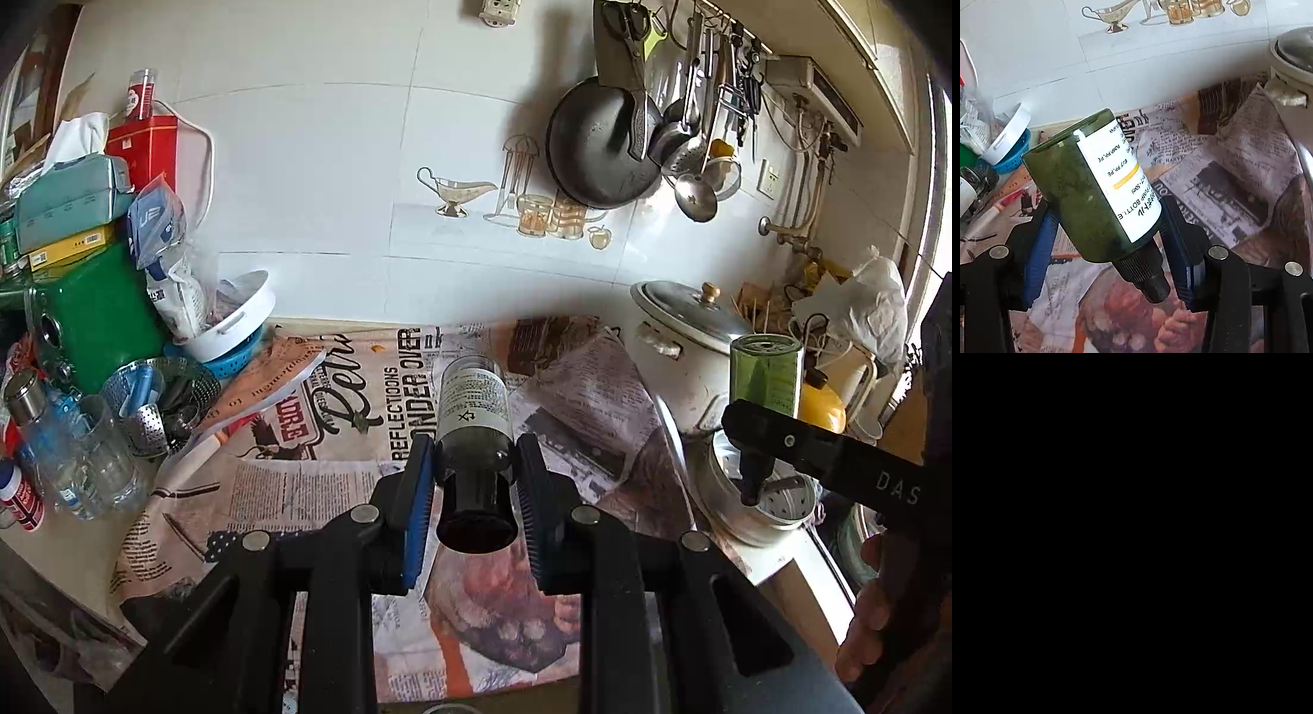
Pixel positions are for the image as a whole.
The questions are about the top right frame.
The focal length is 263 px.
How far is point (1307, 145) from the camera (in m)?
0.31
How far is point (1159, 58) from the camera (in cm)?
55.8
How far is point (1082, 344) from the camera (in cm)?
27.9
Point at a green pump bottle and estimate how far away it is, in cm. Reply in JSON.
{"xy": [1087, 192], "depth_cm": 9.1}
